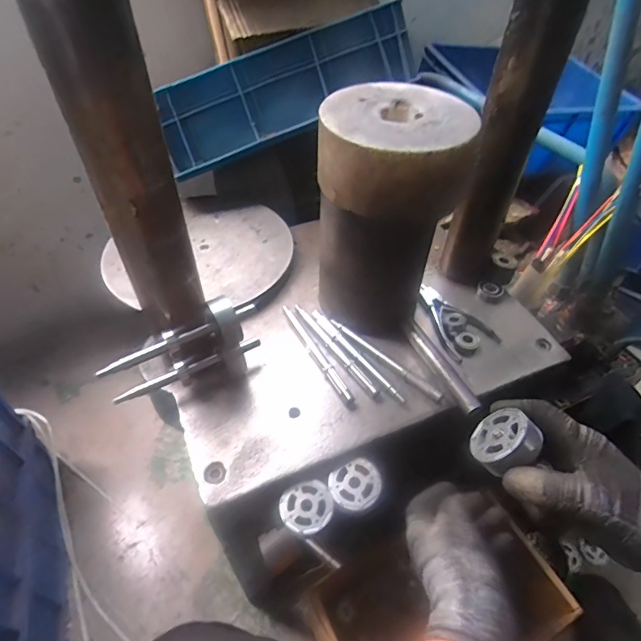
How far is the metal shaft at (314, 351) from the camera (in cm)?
53.9
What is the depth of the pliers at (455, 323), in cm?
57.4
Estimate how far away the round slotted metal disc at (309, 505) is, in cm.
43.9
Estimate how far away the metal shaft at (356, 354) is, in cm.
52.8
